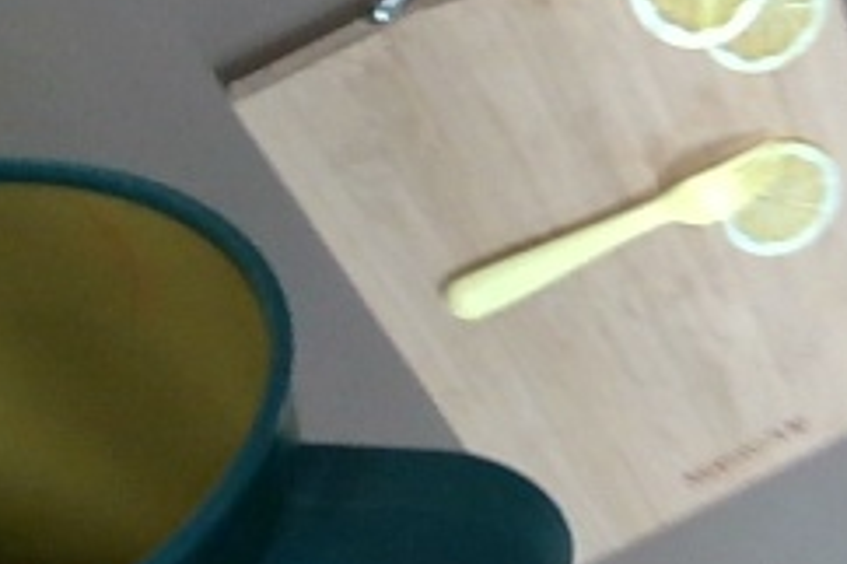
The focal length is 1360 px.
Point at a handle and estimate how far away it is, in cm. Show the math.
Pixel: (533, 267)
Endpoints: (449, 309), (662, 202)
Size in the image = sqrt((662 - 449)^2 + (309 - 202)^2) = 238 px
Real size ≈ 10.4 cm
Depth = focal length * real size / size in the image = 1360 * 10.4 / 238 = 59.4 cm
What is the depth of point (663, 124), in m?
0.577
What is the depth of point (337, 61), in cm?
51.8
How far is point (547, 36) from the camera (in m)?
0.538
